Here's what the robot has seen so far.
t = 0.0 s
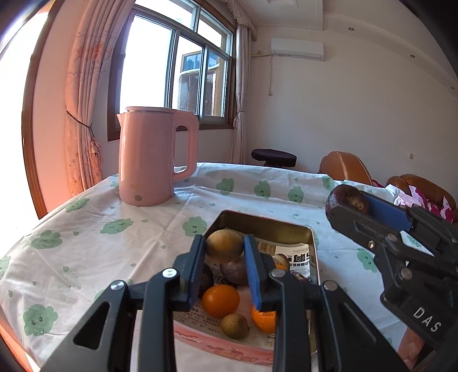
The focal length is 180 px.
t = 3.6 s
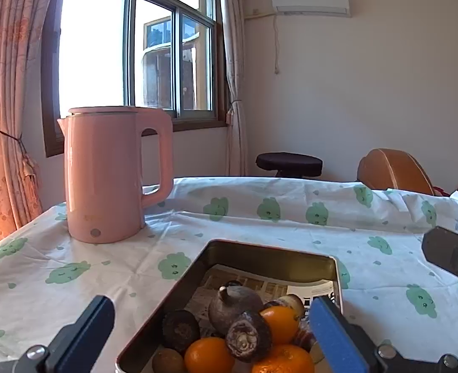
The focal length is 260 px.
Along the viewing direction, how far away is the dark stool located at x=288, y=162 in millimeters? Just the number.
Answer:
2095
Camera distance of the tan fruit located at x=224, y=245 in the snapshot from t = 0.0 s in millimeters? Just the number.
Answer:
114
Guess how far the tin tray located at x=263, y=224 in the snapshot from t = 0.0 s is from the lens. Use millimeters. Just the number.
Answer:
273
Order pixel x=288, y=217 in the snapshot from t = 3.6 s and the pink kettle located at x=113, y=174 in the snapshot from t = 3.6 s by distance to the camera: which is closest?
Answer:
pink kettle located at x=113, y=174 in the snapshot from t = 3.6 s
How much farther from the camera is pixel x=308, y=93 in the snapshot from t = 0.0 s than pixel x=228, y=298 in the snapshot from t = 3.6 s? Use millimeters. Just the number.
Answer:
1776
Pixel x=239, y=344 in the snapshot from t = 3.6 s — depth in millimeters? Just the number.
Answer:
153
